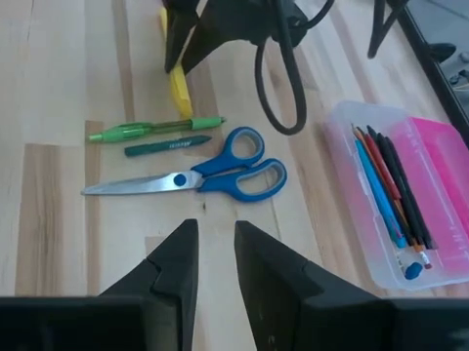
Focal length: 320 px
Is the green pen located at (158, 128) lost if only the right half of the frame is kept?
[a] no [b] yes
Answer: b
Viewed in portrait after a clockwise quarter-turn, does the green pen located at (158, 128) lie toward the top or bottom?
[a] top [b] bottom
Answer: a
